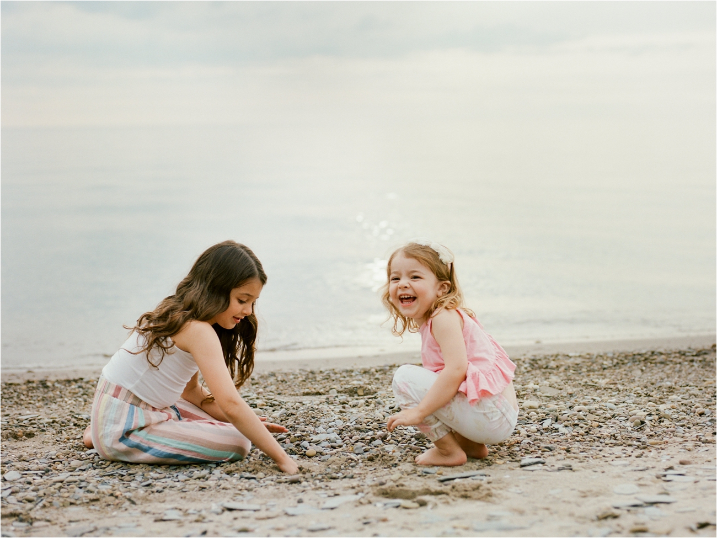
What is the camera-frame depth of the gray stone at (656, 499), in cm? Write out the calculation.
Edge pixels: (637, 499), (675, 499)
True span parallel to the image plane ≈ 16.8 cm
Span in pixels = 675 − 637 = 38 px
Focal length ≈ 680 px
Depth = focal length × true span / span in pixels = 680 × 16.8 / 38 = 300.6 cm
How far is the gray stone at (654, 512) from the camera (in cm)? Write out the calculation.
Edge pixels: (644, 507), (665, 516)
True span parallel to the image plane ≈ 9.5 cm
Span in pixels = √((665 − 644)² + (516 − 507)²) = 23 px
Depth = focal length × true span / span in pixels = 680 × 9.5 / 23 = 280.9 cm
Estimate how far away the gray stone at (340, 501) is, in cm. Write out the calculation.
Edge pixels: (321, 508), (358, 495)
True span parallel to the image plane ≈ 18.6 cm
Span in pixels = √((358 − 321)² + (508 − 495)²) = 39 px
Depth = focal length × true span / span in pixels = 680 × 18.6 / 39 = 324.3 cm
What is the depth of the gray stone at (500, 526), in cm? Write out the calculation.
Edge pixels: (472, 527), (528, 525)
True span parallel to the image plane ≈ 22.7 cm
Span in pixels = √((528 − 472)² + (527 − 525)²) = 56 px
Depth = focal length × true span / span in pixels = 680 × 22.7 / 56 = 275.6 cm
